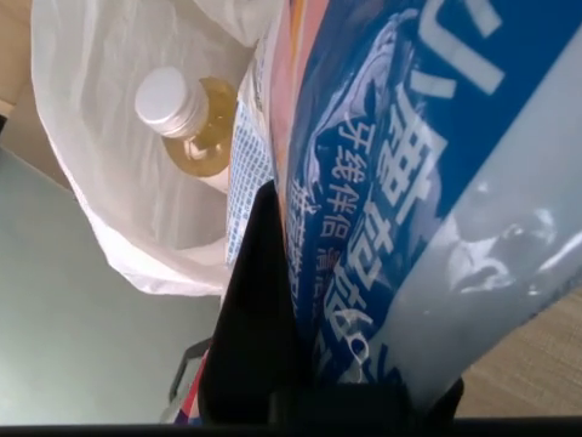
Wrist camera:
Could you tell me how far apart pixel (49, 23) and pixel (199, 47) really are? Just about 12.6 cm.
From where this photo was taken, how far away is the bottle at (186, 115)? Roughly 21.7 cm from the viewpoint.
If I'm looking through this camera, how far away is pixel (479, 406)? Estimated at 28.3 cm.
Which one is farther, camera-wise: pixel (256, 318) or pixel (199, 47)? Farther: pixel (199, 47)
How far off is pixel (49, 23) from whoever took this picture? About 24.9 cm from the camera.
